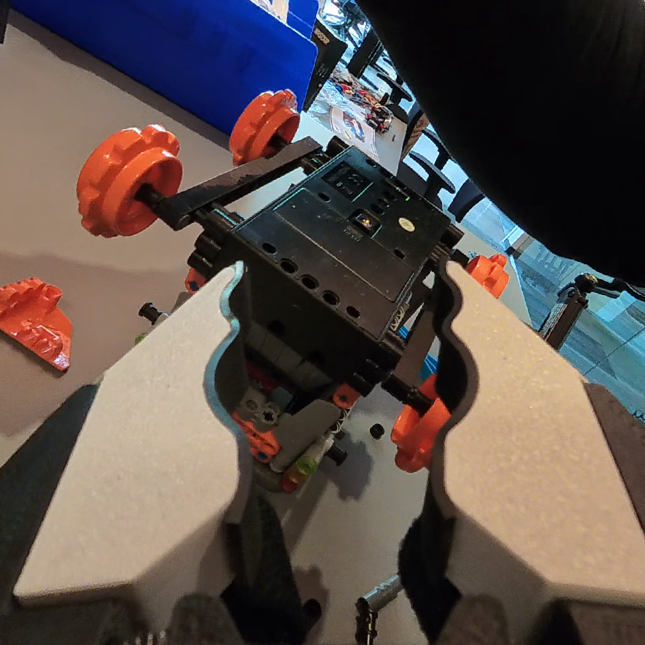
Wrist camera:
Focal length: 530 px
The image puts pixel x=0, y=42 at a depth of 0.337 m.
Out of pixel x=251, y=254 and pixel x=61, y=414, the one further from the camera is pixel x=251, y=254.
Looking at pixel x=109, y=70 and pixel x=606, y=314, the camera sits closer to pixel x=109, y=70.
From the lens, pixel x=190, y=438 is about 0.082 m away.
